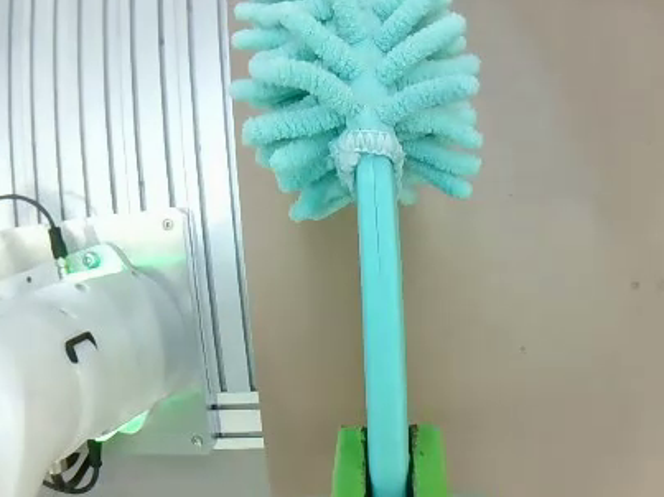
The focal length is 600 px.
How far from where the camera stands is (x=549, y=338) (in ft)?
1.236

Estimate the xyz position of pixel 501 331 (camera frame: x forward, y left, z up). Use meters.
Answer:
(0.384, -0.112, -0.054)

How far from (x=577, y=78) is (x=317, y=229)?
200mm

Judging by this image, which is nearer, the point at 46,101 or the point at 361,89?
the point at 361,89

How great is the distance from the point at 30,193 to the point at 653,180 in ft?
1.915

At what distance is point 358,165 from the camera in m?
0.146

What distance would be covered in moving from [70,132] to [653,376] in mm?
573

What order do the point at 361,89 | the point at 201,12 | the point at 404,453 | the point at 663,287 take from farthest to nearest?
the point at 201,12 → the point at 663,287 → the point at 361,89 → the point at 404,453

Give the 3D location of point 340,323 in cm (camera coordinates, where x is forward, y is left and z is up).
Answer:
(40.9, -0.5, -5.1)

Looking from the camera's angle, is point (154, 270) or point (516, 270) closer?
point (516, 270)

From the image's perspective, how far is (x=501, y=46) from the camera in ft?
1.200

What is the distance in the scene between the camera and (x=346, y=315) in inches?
16.03

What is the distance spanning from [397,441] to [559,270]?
0.282m

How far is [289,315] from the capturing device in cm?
41.6

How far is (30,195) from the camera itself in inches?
23.30

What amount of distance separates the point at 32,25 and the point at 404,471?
2.086 feet

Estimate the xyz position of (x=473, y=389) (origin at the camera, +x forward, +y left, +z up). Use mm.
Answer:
(392, -96, -95)

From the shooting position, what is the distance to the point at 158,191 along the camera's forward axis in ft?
1.836

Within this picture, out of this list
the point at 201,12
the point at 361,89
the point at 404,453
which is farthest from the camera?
the point at 201,12

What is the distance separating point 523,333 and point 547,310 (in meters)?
0.022

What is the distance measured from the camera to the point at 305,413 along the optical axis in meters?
0.422

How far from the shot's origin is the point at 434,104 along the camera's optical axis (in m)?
0.151

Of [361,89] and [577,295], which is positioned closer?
[361,89]
